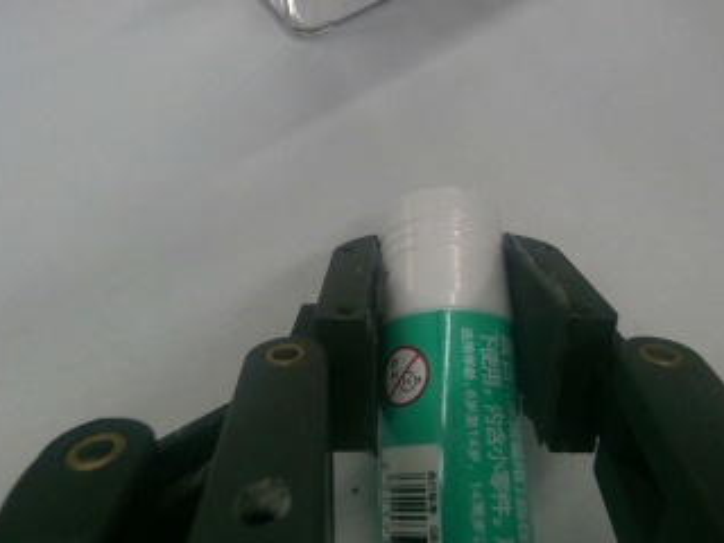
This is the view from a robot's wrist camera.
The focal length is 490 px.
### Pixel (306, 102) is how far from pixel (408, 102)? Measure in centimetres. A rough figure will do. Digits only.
3

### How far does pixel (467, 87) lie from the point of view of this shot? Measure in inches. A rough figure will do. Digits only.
5

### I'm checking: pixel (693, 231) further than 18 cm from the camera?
no

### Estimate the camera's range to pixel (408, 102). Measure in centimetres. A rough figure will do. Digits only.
14

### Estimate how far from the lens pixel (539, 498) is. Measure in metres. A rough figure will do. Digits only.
0.09

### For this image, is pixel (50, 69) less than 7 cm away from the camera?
no

